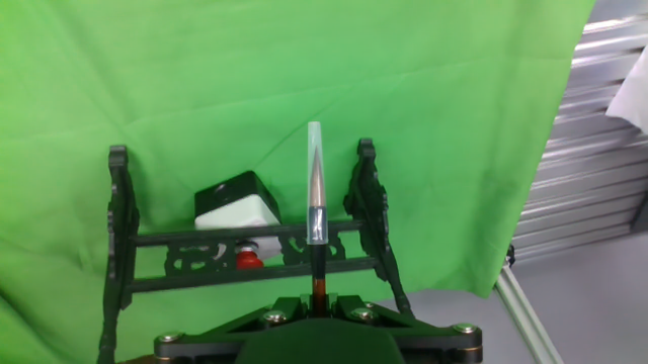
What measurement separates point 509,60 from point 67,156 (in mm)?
431

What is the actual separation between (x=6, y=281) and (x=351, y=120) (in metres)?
0.436

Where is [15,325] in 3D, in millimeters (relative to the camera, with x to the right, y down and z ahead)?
(-397, 188, 583)

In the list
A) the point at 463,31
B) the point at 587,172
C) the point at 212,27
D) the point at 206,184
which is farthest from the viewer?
the point at 587,172

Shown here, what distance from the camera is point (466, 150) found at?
54.2cm

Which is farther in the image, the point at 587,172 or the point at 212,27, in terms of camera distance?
the point at 587,172

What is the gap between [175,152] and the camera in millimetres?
447

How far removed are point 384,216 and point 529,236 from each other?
38.3 cm

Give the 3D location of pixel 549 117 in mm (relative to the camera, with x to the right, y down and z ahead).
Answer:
(241, -65, 498)

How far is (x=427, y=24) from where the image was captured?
407 mm

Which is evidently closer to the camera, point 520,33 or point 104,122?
point 104,122

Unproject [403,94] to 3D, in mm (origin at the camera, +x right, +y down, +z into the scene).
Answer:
(77, -84, 459)

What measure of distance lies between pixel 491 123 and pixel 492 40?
108 mm

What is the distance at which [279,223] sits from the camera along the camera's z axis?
1.649 feet

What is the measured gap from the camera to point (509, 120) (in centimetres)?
51.0

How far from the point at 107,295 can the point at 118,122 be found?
149 mm

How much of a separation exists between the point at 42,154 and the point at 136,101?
10.3cm

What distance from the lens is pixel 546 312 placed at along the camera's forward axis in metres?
0.711

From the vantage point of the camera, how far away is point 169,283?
38.8 centimetres

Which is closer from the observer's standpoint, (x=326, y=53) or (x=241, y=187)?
(x=326, y=53)

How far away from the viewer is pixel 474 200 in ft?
2.024

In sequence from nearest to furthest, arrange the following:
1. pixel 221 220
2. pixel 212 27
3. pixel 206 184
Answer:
pixel 212 27 → pixel 221 220 → pixel 206 184

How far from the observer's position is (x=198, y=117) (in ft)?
1.392
